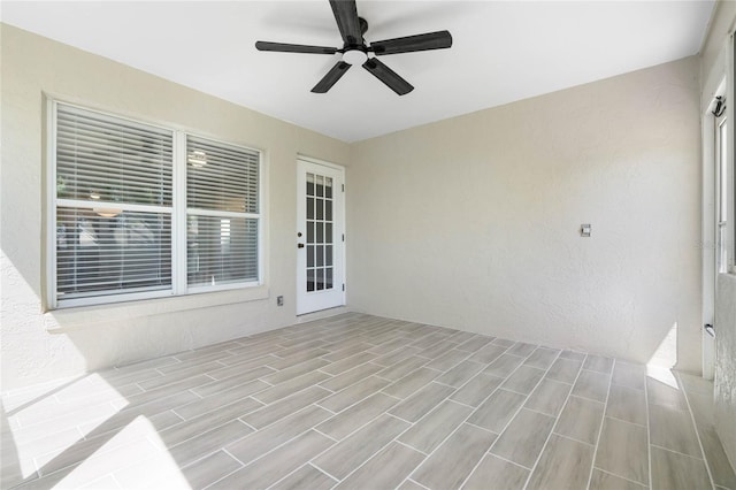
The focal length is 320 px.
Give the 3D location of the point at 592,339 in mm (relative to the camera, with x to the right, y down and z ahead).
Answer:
(2240, 945, 3189)

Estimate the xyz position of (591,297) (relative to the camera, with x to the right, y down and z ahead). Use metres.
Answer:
(2.23, 0.52, 3.19)

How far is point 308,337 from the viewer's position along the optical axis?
380 cm

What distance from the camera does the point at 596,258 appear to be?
316cm

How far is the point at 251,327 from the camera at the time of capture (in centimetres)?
390

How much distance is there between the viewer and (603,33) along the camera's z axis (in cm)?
248

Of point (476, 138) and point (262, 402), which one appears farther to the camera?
point (476, 138)

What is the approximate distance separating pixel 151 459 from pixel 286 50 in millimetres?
2612

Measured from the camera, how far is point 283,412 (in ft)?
6.89

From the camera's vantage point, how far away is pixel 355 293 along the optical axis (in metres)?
5.19

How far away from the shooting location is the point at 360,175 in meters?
5.14

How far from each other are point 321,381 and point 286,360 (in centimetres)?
61

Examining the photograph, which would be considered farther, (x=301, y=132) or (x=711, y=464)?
(x=301, y=132)

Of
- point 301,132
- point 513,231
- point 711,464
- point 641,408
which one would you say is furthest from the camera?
point 301,132

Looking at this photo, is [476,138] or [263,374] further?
[476,138]

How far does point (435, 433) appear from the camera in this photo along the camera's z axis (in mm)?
1878

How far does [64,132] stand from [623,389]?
503 centimetres

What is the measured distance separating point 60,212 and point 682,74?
5484 mm

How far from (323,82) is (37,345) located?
310 cm

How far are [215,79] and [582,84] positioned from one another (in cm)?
369

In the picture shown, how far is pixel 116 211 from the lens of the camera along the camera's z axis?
3004 millimetres

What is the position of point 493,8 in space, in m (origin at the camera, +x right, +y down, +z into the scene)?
(0.87, -1.63, 2.21)

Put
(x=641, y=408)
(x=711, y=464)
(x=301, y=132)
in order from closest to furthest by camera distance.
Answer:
1. (x=711, y=464)
2. (x=641, y=408)
3. (x=301, y=132)
